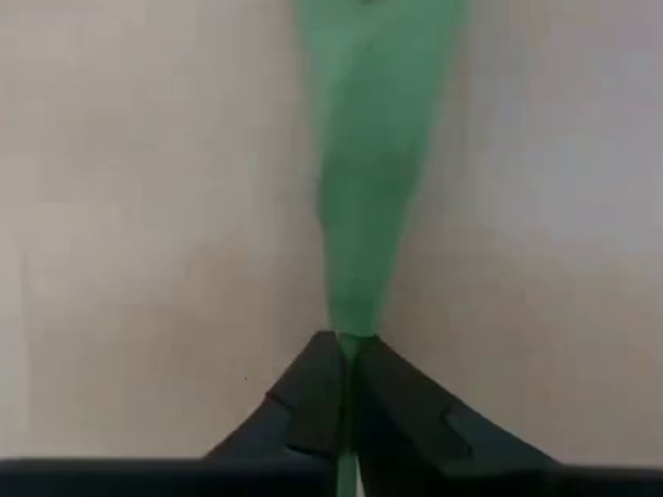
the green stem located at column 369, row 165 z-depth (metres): 0.107
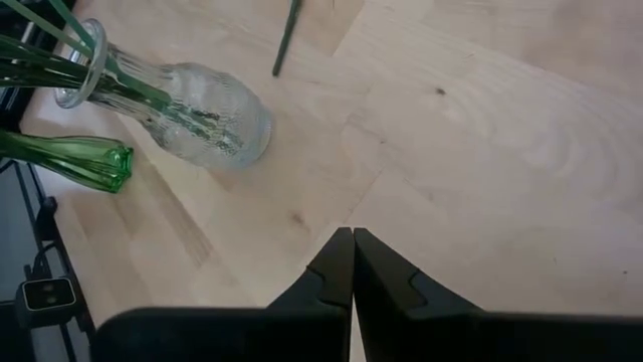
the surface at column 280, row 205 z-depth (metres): 0.253
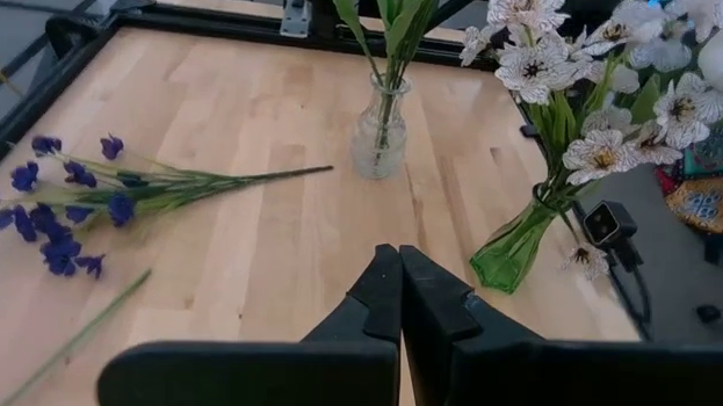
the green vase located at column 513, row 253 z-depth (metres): 0.377
